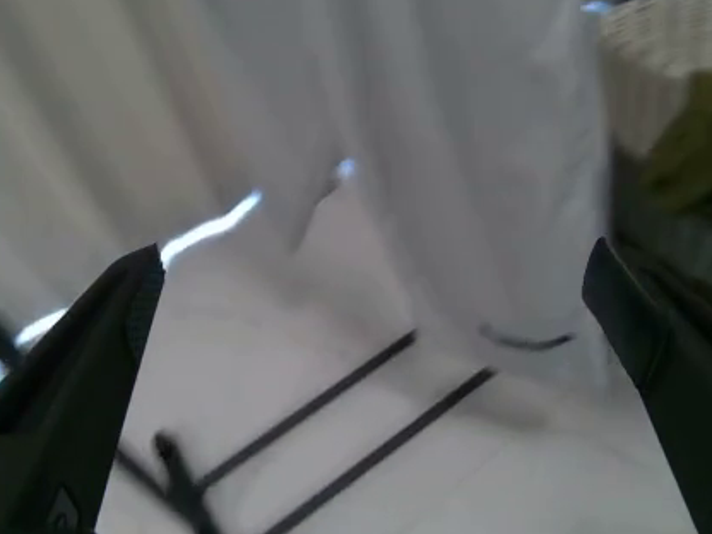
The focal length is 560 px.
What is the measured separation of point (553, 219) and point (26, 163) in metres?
0.97

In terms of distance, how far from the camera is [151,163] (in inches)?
46.46

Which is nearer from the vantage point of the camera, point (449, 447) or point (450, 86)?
point (450, 86)

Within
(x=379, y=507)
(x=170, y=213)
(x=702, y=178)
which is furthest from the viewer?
(x=170, y=213)

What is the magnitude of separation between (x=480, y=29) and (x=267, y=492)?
72.8cm

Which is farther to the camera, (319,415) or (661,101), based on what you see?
(319,415)

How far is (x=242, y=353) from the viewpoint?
3.474ft

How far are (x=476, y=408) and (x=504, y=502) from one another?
15.2cm

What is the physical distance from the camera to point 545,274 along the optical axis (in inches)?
20.48

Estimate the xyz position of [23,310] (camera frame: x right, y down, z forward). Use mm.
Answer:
(-716, 94, 1161)

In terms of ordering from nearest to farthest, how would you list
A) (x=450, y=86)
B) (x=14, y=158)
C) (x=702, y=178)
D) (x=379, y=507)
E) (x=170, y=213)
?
(x=450, y=86) < (x=702, y=178) < (x=379, y=507) < (x=14, y=158) < (x=170, y=213)

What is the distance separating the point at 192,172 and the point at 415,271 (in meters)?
0.77

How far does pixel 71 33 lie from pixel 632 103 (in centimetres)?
91.5

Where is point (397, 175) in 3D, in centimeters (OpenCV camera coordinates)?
(4.0, -8.9, 55.2)

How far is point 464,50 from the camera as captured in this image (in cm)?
41.4

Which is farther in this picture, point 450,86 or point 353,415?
point 353,415

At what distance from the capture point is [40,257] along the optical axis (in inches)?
44.14

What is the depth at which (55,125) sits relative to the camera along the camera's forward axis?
1.00 metres

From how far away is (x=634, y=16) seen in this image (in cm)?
82.1

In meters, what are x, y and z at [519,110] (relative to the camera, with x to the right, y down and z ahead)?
(0.121, -0.116, 0.422)

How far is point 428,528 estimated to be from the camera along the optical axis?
78.5cm

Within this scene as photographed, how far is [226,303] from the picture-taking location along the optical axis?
1.16 m

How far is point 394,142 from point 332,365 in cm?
56.7
